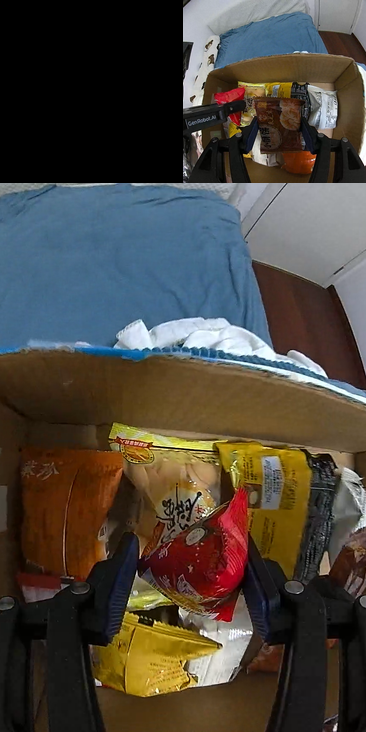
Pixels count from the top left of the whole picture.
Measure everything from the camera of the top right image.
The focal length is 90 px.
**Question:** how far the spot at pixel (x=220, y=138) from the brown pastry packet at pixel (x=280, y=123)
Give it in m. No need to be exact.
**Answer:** 0.27 meters

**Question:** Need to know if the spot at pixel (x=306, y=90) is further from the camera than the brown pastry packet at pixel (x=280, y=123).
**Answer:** yes

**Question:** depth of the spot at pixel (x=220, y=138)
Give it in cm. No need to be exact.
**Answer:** 23 centimeters

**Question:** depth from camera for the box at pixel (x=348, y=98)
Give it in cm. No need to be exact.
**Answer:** 12 centimeters

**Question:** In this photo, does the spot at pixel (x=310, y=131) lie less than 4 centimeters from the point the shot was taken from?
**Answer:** no

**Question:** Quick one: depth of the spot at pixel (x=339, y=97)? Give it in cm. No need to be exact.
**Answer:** 16 centimeters

